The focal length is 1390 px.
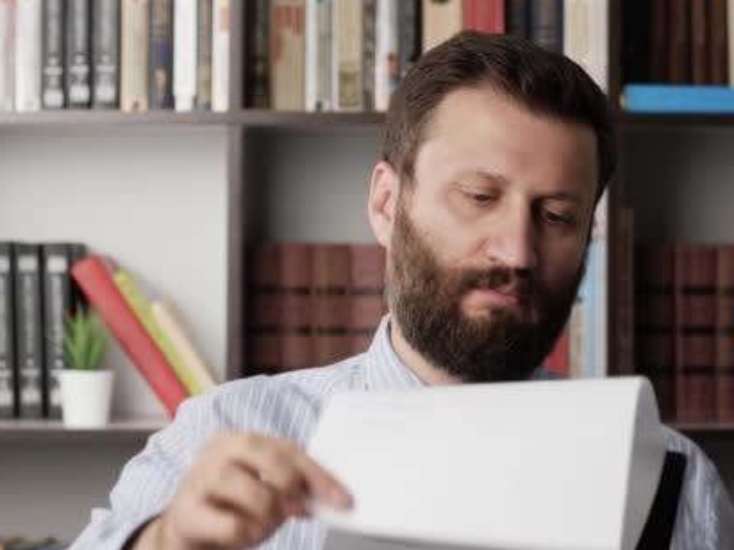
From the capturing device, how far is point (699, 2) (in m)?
2.34

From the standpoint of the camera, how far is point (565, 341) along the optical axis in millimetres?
2312

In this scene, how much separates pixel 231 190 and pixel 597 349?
0.67m

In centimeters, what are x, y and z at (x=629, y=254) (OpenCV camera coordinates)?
(45, -3, 234)

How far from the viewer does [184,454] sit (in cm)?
119

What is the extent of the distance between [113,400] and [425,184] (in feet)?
4.93

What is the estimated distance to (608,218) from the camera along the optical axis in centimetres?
230

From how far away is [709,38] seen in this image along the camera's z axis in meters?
2.34

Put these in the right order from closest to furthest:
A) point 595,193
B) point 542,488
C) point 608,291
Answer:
point 542,488 < point 595,193 < point 608,291

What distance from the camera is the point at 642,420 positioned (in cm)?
72

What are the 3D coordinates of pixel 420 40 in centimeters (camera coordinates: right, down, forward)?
(9, -40, 234)

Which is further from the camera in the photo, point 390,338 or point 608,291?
point 608,291

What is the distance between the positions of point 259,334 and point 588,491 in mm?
1734

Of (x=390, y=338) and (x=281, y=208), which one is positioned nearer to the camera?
(x=390, y=338)

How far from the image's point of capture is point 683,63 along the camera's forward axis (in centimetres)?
234

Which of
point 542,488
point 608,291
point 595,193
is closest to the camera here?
point 542,488

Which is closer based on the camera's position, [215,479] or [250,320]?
[215,479]

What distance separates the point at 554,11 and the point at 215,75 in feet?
1.90

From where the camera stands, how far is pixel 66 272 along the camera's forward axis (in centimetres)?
244

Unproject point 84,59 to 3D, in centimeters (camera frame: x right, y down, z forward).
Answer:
(-47, -36, 236)

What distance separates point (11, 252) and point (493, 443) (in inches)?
73.3

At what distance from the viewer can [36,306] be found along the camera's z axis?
2.42 metres

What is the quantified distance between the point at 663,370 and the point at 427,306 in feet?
4.28
